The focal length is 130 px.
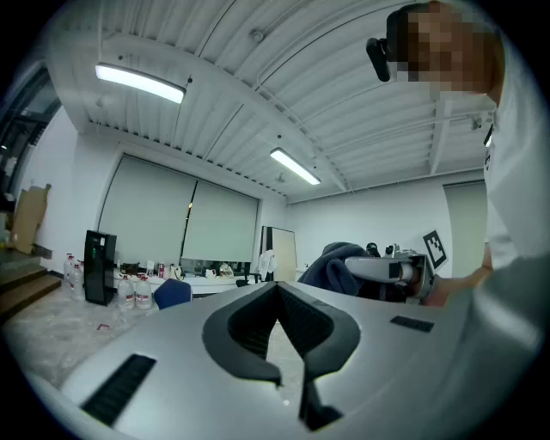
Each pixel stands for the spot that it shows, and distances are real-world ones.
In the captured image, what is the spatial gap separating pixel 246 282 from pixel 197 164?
9.251 ft

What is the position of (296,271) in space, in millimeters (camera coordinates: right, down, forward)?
(595, 1492, 3593)

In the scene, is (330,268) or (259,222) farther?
(259,222)

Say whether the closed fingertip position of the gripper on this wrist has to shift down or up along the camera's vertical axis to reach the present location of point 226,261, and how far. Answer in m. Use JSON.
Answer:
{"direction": "down", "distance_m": 0.988}

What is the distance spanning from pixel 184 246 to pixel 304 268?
114.65 inches

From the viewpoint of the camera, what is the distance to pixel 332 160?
2.195m

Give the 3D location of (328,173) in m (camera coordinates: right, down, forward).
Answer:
(0.998, -0.896, 2.297)

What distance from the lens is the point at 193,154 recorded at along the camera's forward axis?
2.318 meters

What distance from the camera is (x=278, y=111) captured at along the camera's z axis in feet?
4.423

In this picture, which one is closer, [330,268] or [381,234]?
[330,268]

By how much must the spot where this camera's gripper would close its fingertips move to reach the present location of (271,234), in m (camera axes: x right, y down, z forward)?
(-0.150, 0.329, 3.331)

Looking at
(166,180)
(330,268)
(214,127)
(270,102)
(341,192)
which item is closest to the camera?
(330,268)

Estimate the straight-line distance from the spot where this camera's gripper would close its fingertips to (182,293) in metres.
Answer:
1.439

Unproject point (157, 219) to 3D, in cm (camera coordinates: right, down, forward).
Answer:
(-240.2, -0.7, 208.2)

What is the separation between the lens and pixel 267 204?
3.843 meters

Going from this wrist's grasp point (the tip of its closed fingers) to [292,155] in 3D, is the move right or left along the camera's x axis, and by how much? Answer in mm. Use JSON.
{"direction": "right", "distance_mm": 296}

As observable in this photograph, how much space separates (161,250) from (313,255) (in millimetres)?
3632

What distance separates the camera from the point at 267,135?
6.039 feet

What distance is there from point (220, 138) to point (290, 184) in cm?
204.5

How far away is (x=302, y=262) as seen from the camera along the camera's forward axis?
3614mm

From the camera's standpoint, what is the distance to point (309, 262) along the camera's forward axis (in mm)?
3429

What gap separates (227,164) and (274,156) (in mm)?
1469

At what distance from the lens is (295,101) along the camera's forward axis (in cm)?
124.8

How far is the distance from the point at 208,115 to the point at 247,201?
2368mm

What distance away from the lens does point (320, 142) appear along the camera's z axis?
1.857 meters

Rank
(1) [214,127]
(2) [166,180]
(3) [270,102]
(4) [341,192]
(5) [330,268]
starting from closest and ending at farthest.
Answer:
1. (5) [330,268]
2. (3) [270,102]
3. (1) [214,127]
4. (2) [166,180]
5. (4) [341,192]

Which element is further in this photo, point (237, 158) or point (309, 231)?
point (309, 231)
